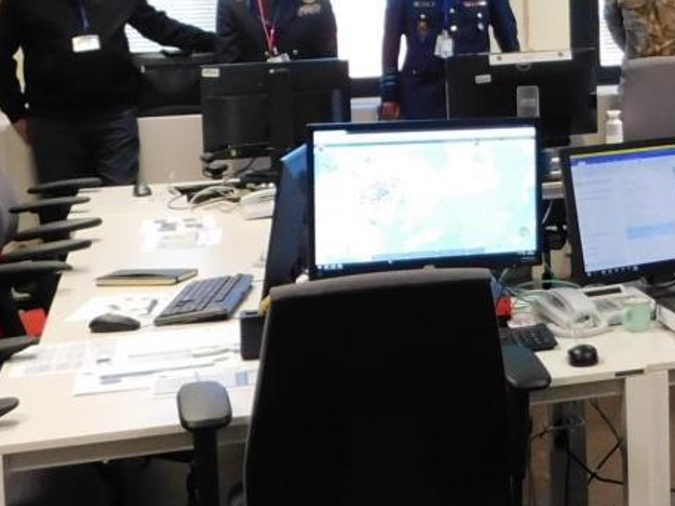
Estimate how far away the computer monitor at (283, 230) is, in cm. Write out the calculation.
Edge pixels: (301, 145), (284, 285)
Real span ≈ 31.6 cm
Span in the image = √((301 − 284)² + (285 − 145)²) = 141 px
Focal length ≈ 1310 px
Depth = focal length × real span / span in the image = 1310 × 31.6 / 141 = 293.6 cm
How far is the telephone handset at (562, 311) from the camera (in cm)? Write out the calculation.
Edge pixels: (528, 294), (606, 327)
Real span ≈ 18.9 cm
Span in the image = √((606 − 528)² + (327 − 294)²) = 85 px
Depth = focal length × real span / span in the image = 1310 × 18.9 / 85 = 291.3 cm
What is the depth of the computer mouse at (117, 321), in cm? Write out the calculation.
Edge pixels: (88, 324), (141, 322)
Real span ≈ 11.8 cm
Span in the image = √((141 − 88)² + (324 − 322)²) = 53 px
Depth = focal length × real span / span in the image = 1310 × 11.8 / 53 = 291.7 cm
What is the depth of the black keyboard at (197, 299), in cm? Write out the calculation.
Edge pixels: (153, 322), (252, 277)
Real span ≈ 25.7 cm
Span in the image = √((252 − 153)² + (322 − 277)²) = 109 px
Depth = focal length × real span / span in the image = 1310 × 25.7 / 109 = 308.9 cm
